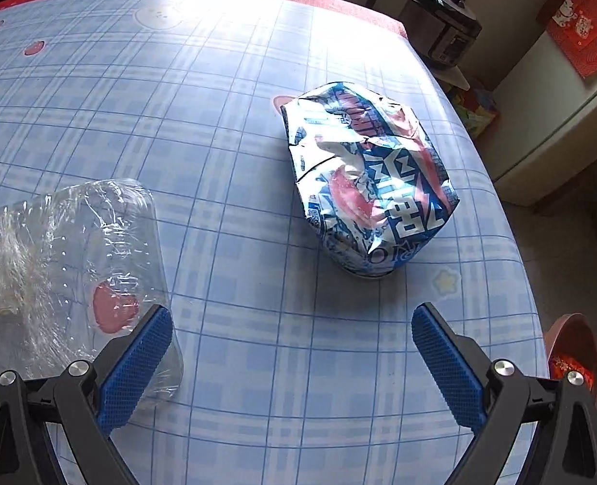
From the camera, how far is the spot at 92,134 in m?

0.142 metres

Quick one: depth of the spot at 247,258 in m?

0.143 metres

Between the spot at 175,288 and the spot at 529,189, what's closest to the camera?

the spot at 175,288

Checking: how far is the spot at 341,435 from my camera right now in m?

0.122 metres

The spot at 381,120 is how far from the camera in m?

0.164 metres

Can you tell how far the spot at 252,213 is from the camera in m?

0.151 metres

